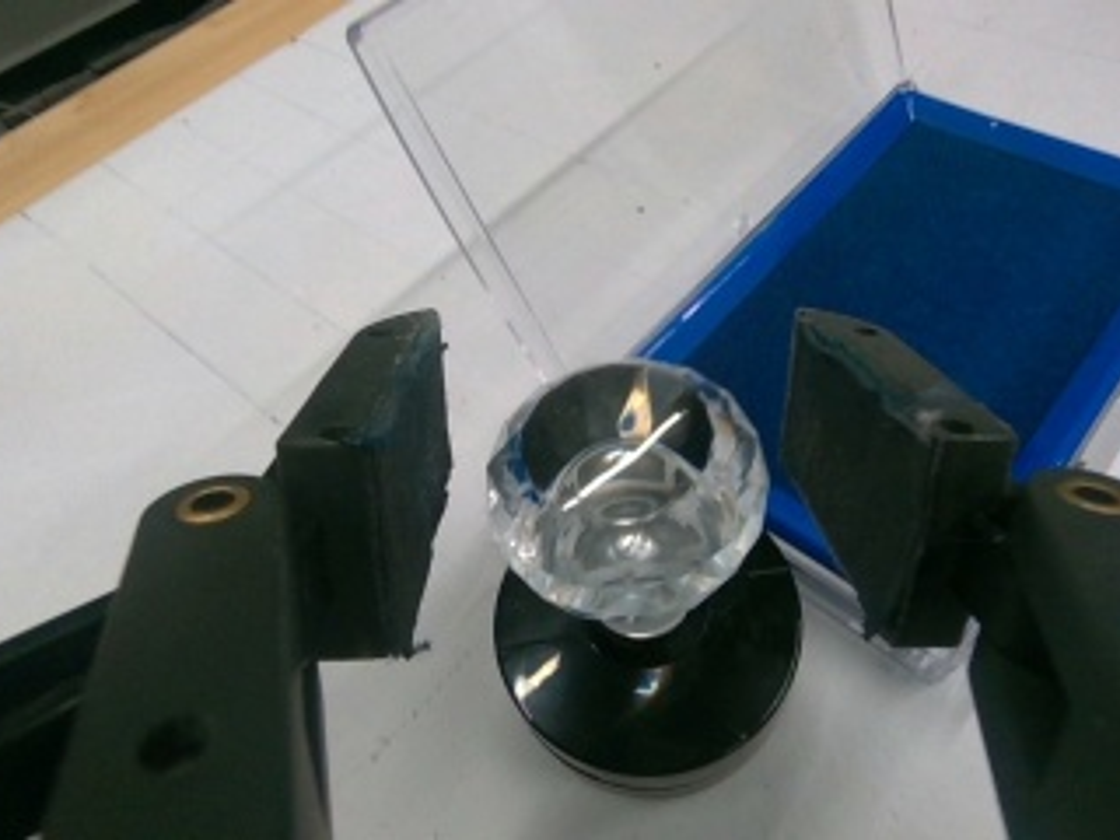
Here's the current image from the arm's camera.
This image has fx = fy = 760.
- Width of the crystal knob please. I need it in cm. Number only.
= 3
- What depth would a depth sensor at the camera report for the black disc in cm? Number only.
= 12
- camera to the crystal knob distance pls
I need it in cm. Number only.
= 9
